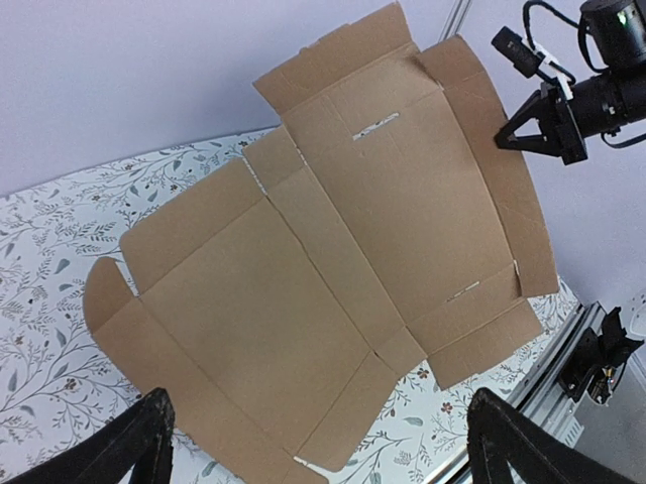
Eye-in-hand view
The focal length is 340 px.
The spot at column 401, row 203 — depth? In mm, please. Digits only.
404

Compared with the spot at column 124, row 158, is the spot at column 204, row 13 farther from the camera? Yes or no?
no

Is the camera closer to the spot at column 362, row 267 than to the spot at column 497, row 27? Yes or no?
yes

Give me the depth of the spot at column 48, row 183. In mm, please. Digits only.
499

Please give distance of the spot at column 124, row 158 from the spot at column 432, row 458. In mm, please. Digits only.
719

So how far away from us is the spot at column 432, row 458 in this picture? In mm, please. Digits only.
373

